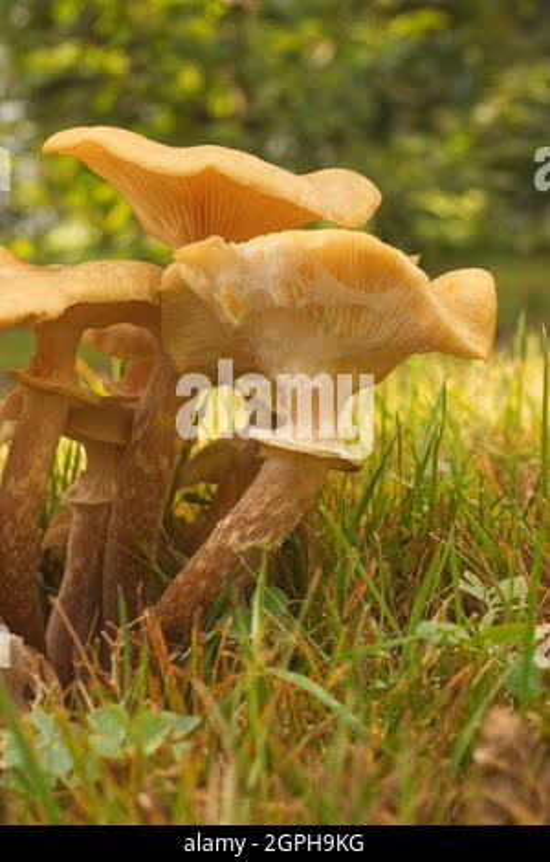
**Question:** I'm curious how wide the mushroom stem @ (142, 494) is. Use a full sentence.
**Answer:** Measured across, the mushroom stem @ (142, 494) comes to 1.2 cm.

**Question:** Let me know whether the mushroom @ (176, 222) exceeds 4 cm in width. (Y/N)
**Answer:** Y.

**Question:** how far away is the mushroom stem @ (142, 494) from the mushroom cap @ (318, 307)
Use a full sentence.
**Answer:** The straight-line distance between the mushroom cap @ (318, 307) and the mushroom stem @ (142, 494) is 7.5 cm.

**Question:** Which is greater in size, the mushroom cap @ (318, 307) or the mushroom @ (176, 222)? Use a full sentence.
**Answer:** Of the mushroom cap @ (318, 307) and the mushroom @ (176, 222), the object with the longer maximum extent is the mushroom.

